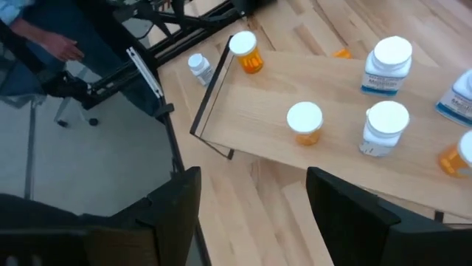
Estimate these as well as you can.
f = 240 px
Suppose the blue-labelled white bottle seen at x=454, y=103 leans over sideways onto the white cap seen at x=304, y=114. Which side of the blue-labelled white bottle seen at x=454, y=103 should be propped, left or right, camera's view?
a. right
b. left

b

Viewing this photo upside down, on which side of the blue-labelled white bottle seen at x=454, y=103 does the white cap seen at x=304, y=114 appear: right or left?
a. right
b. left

a

